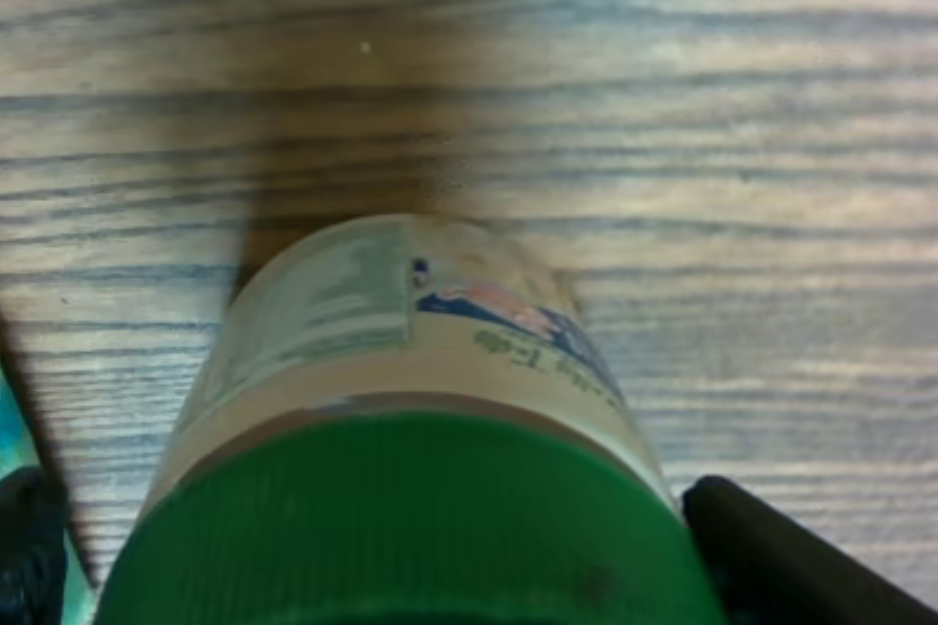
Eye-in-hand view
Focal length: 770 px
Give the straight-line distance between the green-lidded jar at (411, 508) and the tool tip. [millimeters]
That's about 37 mm.
